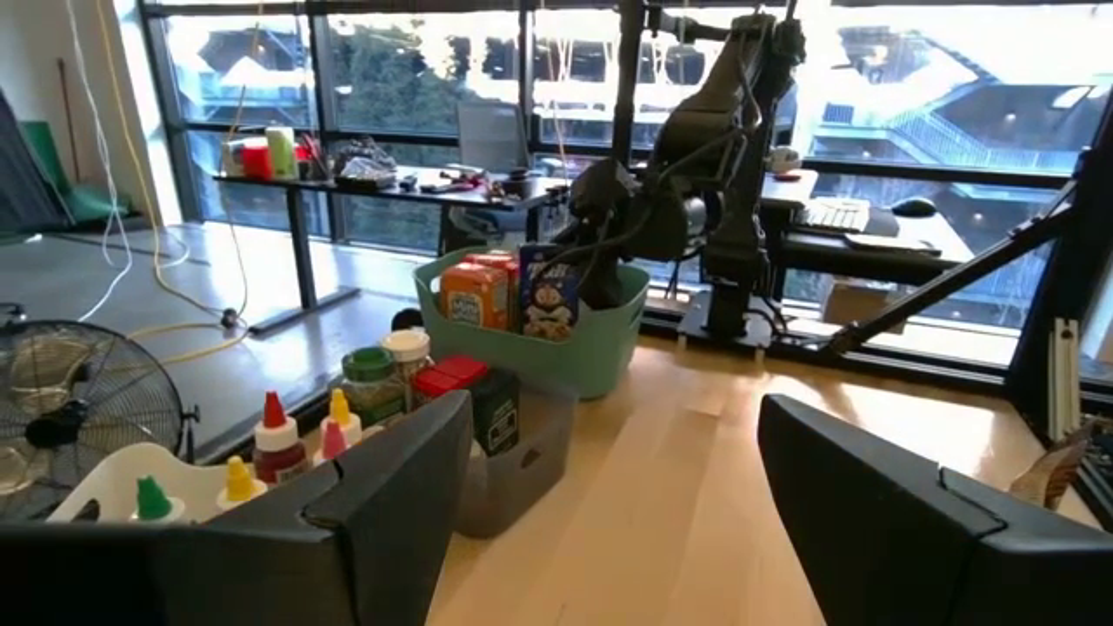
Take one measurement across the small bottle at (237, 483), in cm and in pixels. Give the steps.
Real size ~ 2.6 cm
Endpoints: (217, 503), (249, 473)
Apparent size = sqrt((249 - 217)**2 + (503 - 473)**2) = 44 px
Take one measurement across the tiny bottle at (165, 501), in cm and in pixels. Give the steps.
Real size ~ 2.9 cm
Endpoints: (135, 497), (185, 504)
Apparent size = sqrt((185 - 135)**2 + (504 - 497)**2) = 50 px
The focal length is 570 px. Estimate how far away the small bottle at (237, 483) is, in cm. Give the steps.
Distance from the camera = focal length * real size / apparent size = 570 * 2.6 / 44 = 33.7 cm
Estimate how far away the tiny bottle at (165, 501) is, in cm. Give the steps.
Distance from the camera = focal length * real size / apparent size = 570 * 2.9 / 50 = 33.1 cm
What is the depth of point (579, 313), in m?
0.652
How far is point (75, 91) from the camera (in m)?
4.316
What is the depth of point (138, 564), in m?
0.035
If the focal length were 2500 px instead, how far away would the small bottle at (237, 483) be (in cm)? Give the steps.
Distance from the camera = focal length * real size / apparent size = 2500 * 2.6 / 44 = 147.7 cm
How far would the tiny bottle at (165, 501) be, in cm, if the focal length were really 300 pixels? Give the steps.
Distance from the camera = focal length * real size / apparent size = 300 * 2.9 / 50 = 17.4 cm
